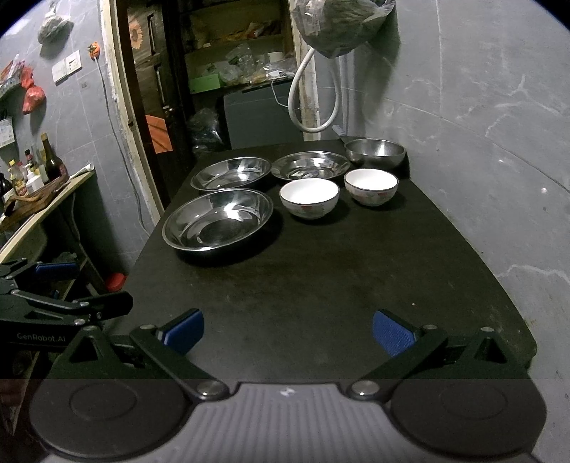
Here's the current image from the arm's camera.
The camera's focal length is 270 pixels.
Q1. Tell me the distance between the camera and point 331,343. Report lengths in millimeters. Reply in plain English.
A1. From the viewpoint of this photo, point 331,343 is 226 millimeters away.

Q2. Is point 68,188 or point 237,337 the nearer one? Reply in plain English.
A2. Point 68,188 and point 237,337 differ in depth, and the closer of them is point 237,337.

Q3. Distance of point 88,89 from the lens? Report lengths in millimeters. Reply in plain English.
A3. The photo places point 88,89 at a depth of 702 millimeters.

Q4. How far from the camera would you say point 235,279 is? Report lengths in millimeters. Reply in plain English.
A4. The photo places point 235,279 at a depth of 307 millimeters.

